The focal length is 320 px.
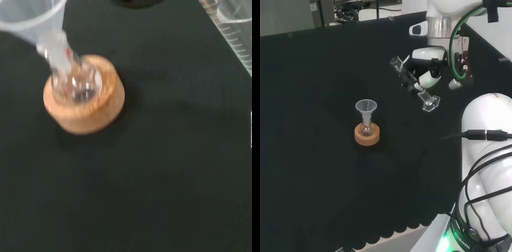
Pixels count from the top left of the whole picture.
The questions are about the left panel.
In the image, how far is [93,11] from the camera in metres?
0.426

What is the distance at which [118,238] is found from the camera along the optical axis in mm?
260

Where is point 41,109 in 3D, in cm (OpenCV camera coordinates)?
(-9.4, -1.9, 35.8)

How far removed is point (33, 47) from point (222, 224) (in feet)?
1.037

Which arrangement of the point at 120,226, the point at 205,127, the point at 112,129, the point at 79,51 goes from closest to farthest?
the point at 120,226, the point at 205,127, the point at 112,129, the point at 79,51

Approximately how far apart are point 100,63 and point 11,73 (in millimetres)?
141

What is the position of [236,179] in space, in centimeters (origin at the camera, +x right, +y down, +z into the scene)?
(8.8, 4.3, 25.9)

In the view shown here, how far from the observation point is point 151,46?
36.2 cm

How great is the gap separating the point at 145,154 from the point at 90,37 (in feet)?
0.609

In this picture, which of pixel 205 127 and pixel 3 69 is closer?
pixel 205 127

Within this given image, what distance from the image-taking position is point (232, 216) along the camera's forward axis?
9.68 inches

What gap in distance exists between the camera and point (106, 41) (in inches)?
15.28

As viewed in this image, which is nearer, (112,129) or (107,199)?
(107,199)

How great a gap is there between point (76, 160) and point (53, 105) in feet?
0.194

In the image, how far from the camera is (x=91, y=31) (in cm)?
40.6

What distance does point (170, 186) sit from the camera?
0.271 metres

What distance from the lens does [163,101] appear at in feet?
1.044

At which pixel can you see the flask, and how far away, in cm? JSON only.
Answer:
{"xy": [73, 83], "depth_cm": 29.7}
